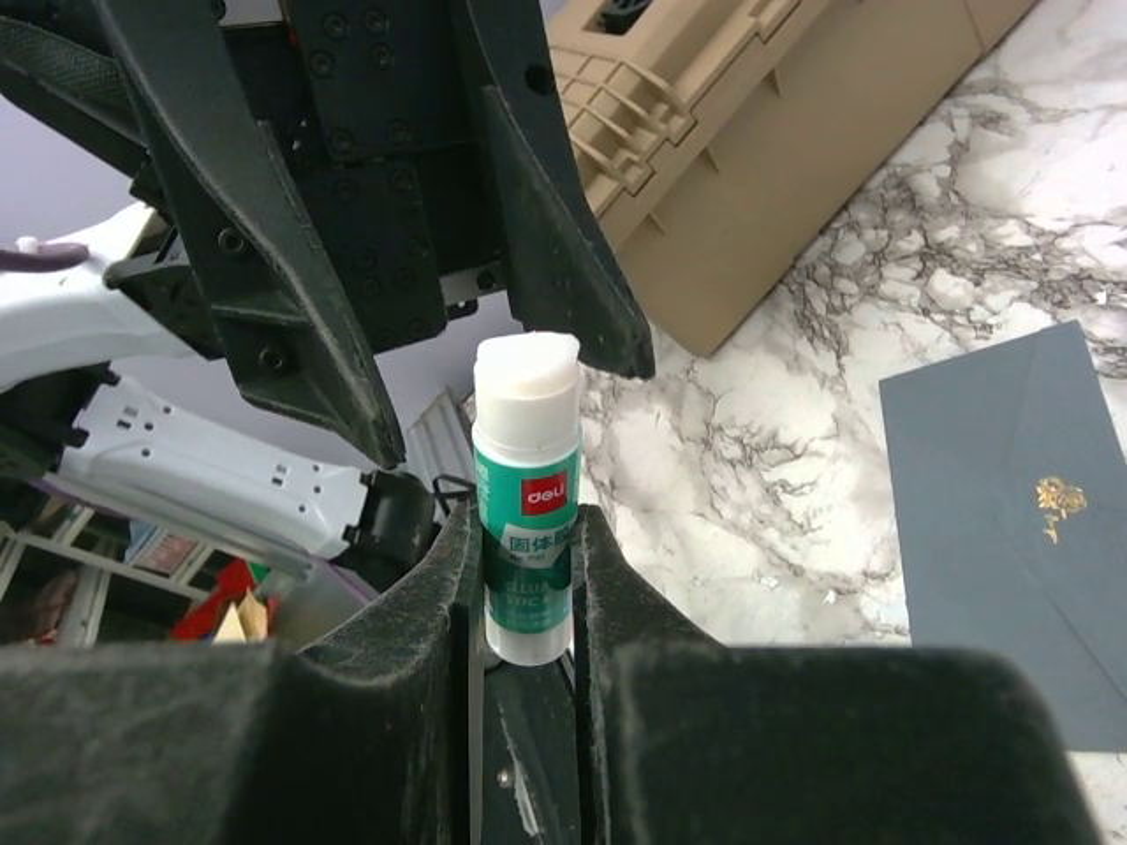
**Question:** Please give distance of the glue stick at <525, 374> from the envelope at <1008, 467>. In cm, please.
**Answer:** 35.9

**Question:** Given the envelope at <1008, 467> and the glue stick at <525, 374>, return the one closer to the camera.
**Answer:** glue stick

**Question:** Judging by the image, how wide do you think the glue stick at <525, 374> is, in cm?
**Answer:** 1.7

